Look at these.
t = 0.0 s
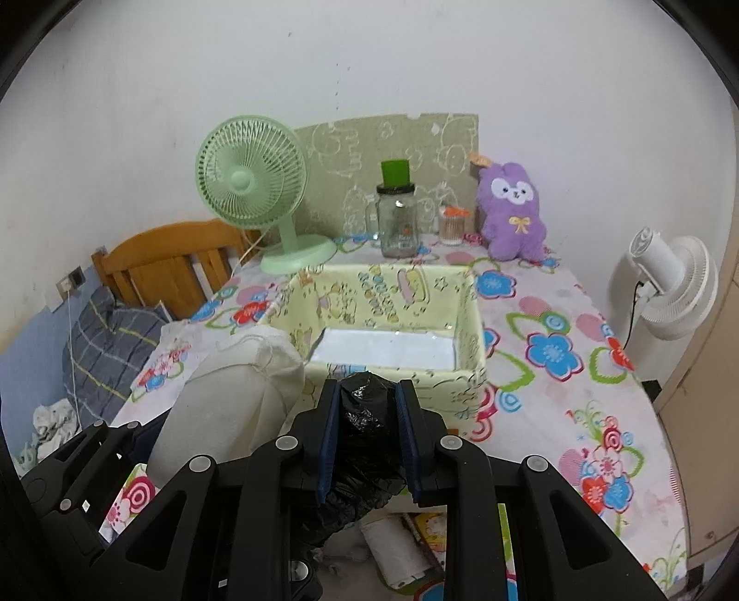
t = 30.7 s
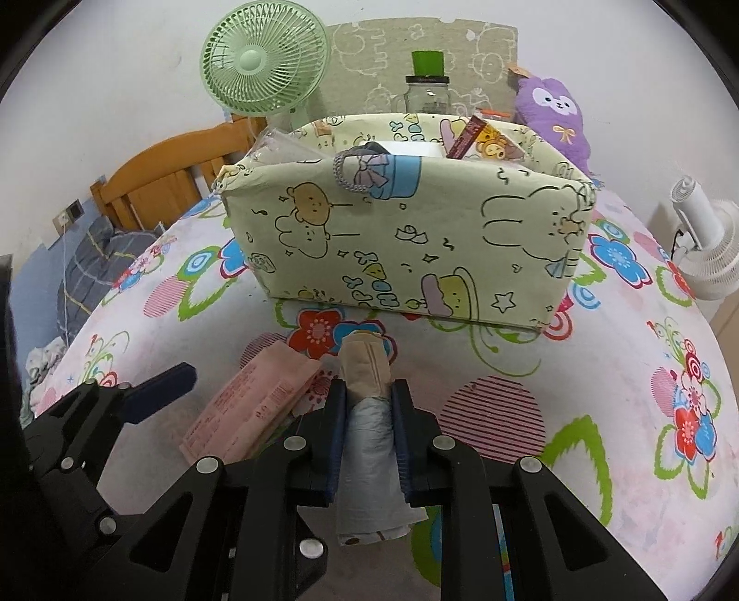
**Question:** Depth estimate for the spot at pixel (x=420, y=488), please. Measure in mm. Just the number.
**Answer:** 64

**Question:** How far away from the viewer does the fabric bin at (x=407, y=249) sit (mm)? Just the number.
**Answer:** 137

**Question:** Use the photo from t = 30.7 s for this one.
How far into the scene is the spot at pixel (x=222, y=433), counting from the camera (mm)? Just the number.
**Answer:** 125

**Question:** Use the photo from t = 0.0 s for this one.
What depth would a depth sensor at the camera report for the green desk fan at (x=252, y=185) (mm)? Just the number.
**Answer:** 408

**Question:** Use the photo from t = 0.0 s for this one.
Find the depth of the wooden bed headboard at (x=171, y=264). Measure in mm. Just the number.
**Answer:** 784

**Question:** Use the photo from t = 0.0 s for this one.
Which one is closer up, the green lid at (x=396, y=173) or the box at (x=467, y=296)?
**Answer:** box

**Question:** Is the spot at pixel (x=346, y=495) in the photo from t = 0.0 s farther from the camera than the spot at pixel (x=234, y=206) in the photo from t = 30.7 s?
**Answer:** No.

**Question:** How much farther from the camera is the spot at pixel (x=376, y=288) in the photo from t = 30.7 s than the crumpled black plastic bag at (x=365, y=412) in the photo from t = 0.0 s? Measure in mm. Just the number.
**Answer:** 50

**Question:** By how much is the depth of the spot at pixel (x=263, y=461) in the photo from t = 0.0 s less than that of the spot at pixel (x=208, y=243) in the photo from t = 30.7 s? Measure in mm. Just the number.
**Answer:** 215

